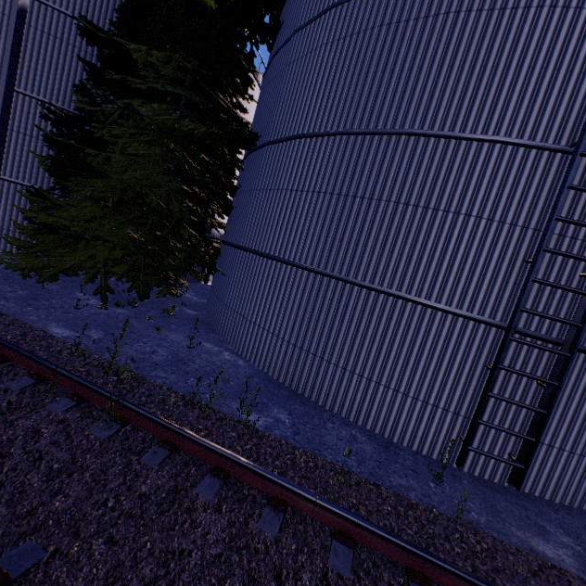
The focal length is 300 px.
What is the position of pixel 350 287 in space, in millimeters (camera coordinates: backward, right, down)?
(-6297, 1211, -109)

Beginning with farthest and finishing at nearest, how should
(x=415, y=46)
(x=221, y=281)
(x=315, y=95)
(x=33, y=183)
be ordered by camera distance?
(x=33, y=183) > (x=221, y=281) > (x=315, y=95) > (x=415, y=46)

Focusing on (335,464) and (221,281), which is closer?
(335,464)

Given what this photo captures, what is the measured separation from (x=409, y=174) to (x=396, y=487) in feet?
18.0

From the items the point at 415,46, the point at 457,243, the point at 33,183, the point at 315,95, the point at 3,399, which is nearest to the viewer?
the point at 3,399

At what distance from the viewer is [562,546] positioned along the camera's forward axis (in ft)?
14.0

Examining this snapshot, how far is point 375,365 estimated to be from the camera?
6022mm

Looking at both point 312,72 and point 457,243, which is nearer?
point 457,243

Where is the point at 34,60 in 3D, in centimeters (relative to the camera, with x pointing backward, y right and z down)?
(-1057, -915, -823)

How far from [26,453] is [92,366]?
2232 millimetres

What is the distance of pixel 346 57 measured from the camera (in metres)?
6.77

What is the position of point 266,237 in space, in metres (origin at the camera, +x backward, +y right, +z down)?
(-7.96, -0.71, -1.48)

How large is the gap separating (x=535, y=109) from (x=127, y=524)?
317 inches

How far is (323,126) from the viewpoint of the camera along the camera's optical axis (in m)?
7.01

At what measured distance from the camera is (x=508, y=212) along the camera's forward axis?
5.21 m

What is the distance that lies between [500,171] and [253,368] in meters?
6.54

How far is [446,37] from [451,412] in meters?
7.03

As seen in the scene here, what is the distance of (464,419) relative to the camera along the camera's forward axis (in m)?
5.50

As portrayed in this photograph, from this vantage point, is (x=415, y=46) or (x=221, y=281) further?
(x=221, y=281)

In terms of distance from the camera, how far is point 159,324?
28.3 ft

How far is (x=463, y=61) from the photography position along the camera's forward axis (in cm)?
545

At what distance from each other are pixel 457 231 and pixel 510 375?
9.00 feet

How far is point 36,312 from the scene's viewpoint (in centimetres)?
706
